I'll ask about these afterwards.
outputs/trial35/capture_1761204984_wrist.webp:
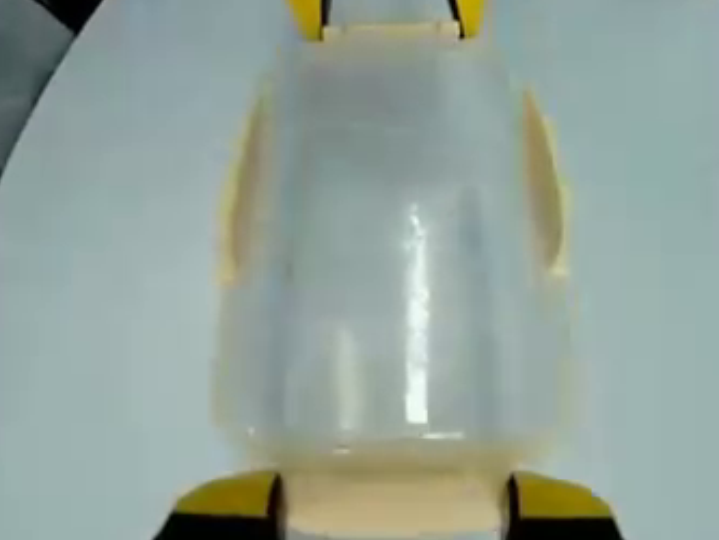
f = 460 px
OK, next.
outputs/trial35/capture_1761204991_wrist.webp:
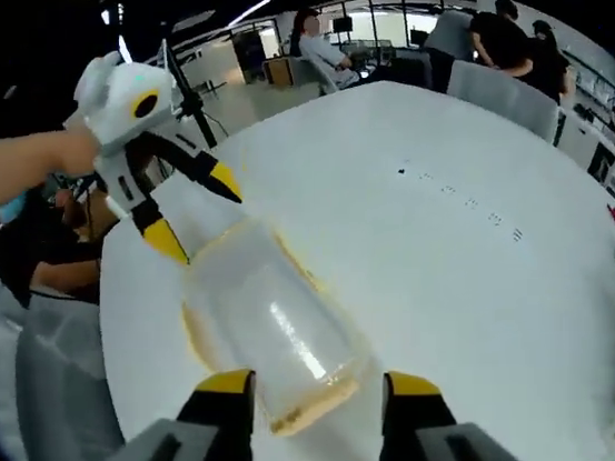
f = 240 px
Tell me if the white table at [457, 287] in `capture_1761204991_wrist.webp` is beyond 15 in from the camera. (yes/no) no
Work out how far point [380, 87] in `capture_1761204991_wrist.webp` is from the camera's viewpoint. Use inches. The distance from the camera to point [380, 87] in `capture_1761204991_wrist.webp` is 29.7 in.
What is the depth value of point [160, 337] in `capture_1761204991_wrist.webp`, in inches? The z-distance from the camera to point [160, 337] in `capture_1761204991_wrist.webp` is 9.6 in.
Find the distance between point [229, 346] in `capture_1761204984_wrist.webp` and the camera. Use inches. Looking through the camera, point [229, 346] in `capture_1761204984_wrist.webp` is about 8.7 in away.
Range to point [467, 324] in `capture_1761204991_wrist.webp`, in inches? The range from the camera to point [467, 324] in `capture_1761204991_wrist.webp` is 7.0 in.
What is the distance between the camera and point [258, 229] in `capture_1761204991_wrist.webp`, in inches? The z-distance from the camera to point [258, 229] in `capture_1761204991_wrist.webp` is 12.9 in.
